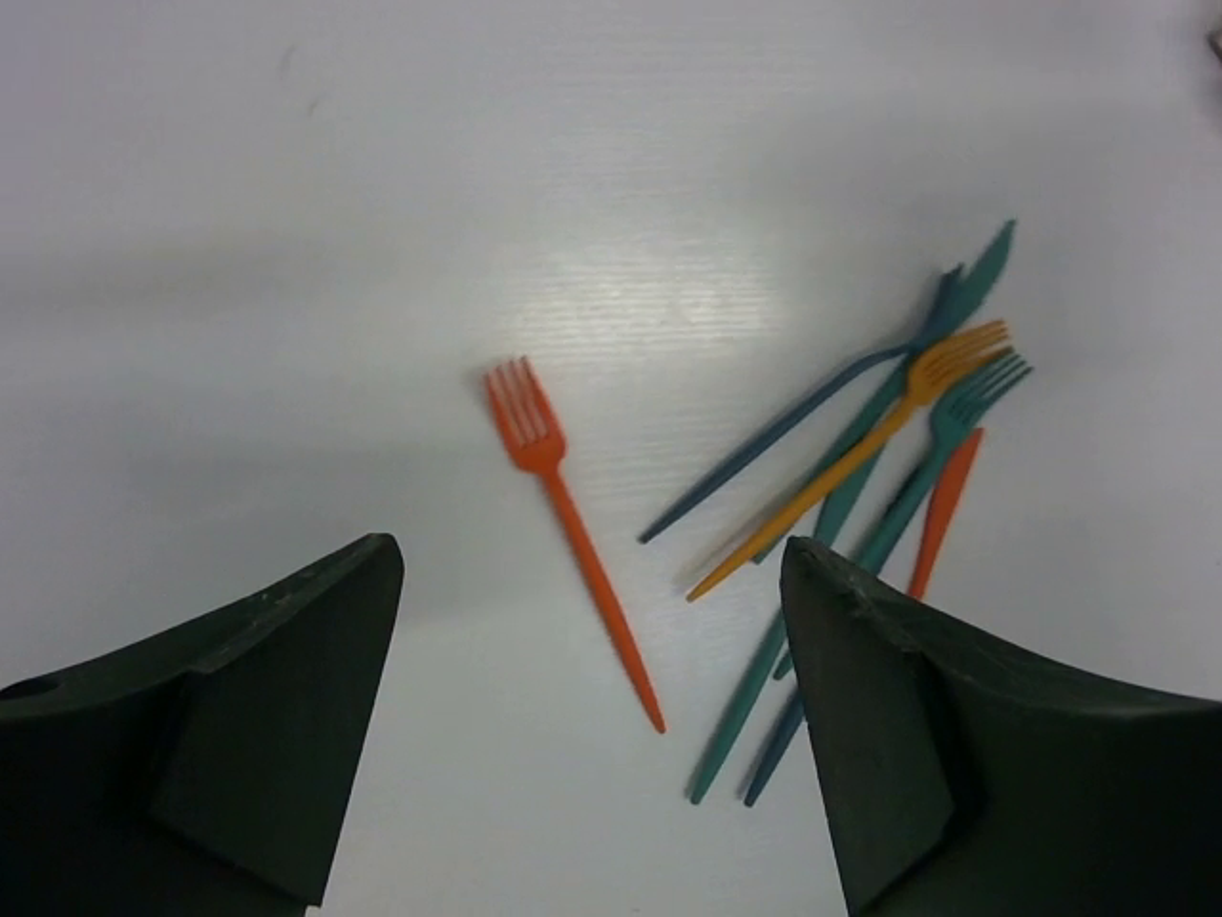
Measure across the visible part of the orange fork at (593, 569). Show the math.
Physical span ≈ 17.3 cm
Opposite edges: (500, 363), (666, 729)
Span in pixels = √((666 − 500)² + (729 − 363)²) = 402 px
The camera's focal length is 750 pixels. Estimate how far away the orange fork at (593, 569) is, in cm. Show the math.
Distance = focal length × physical span ÷ span in pixels = 750 × 17.3 ÷ 402 = 32.3 cm
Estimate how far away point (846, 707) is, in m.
0.11
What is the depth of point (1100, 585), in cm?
37.3
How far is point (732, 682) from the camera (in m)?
0.33
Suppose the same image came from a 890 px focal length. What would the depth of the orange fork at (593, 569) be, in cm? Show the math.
Distance = focal length × physical span ÷ span in pixels = 890 × 17.3 ÷ 402 = 38.3 cm
